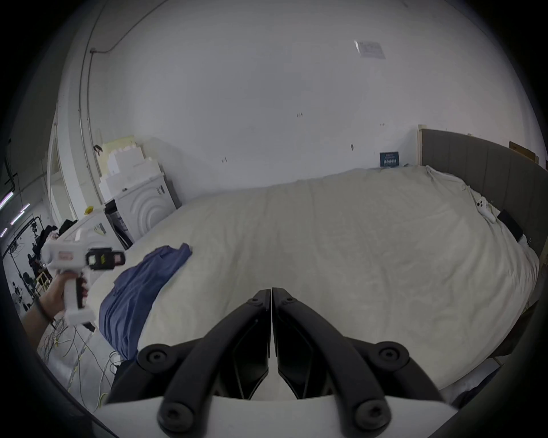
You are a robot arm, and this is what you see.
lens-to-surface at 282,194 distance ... 36 in
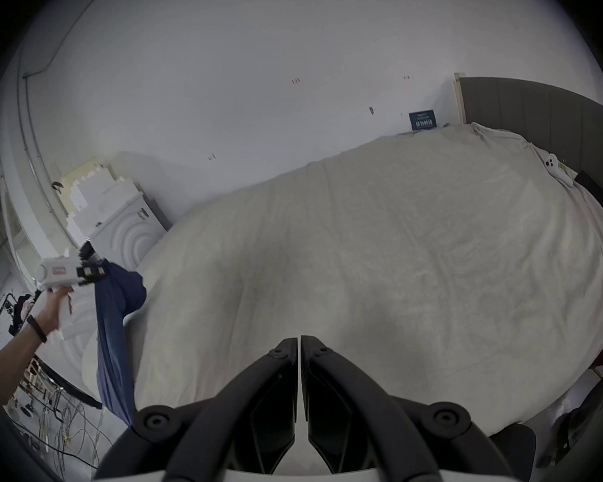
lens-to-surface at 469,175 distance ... 17 in
